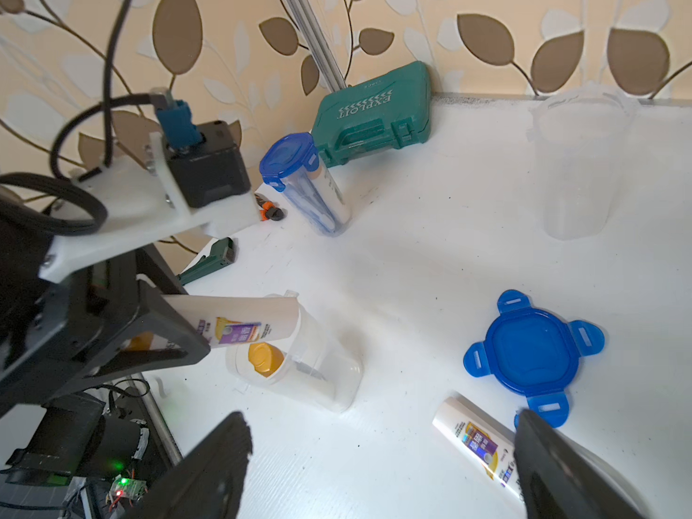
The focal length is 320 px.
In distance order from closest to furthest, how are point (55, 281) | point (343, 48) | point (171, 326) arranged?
1. point (55, 281)
2. point (171, 326)
3. point (343, 48)

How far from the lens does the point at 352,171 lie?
0.609 m

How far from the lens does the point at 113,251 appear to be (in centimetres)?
16.5

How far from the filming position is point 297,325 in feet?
1.013

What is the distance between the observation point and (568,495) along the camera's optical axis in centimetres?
6.8

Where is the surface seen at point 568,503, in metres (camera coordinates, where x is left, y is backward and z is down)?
(-0.051, -0.068, 0.052)

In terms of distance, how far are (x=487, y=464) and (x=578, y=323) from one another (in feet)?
0.505

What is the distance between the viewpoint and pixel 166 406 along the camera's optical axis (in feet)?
1.635

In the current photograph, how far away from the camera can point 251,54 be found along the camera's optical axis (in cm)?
69.5

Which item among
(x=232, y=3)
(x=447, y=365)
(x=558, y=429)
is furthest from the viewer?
(x=232, y=3)

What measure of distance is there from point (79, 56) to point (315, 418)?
2.112ft

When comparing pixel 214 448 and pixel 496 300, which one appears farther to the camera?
pixel 496 300

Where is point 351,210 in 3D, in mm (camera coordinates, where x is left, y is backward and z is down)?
(-13, -548, -80)

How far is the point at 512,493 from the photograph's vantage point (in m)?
0.259

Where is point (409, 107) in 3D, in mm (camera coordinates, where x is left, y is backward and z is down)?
(-115, -545, -252)

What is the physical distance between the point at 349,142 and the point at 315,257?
0.747 feet

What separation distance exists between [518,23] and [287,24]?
50.8 cm

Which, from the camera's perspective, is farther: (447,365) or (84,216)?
(447,365)

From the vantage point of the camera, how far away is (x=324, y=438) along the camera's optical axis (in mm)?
362

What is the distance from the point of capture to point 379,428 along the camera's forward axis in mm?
338

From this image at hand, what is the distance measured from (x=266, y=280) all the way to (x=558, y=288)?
431 millimetres

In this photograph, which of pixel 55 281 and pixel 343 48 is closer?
pixel 55 281

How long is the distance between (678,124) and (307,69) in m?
0.730
